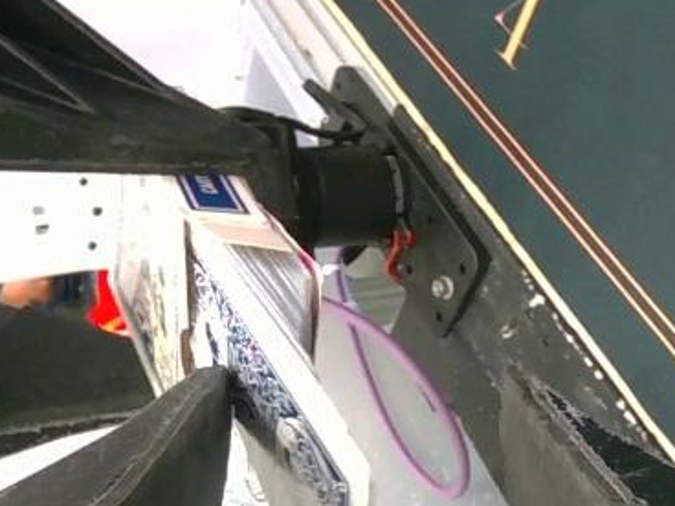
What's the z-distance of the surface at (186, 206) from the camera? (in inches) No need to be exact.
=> I'd estimate 6 inches.
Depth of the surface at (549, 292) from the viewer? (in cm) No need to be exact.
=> 40 centimetres from the camera.
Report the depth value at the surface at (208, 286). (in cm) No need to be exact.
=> It's roughly 15 centimetres from the lens.
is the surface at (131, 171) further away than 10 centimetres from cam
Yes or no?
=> Yes.
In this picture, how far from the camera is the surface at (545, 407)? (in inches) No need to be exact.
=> Close to 5 inches.
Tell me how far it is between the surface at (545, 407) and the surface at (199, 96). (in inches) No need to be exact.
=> About 27 inches, straight-line.
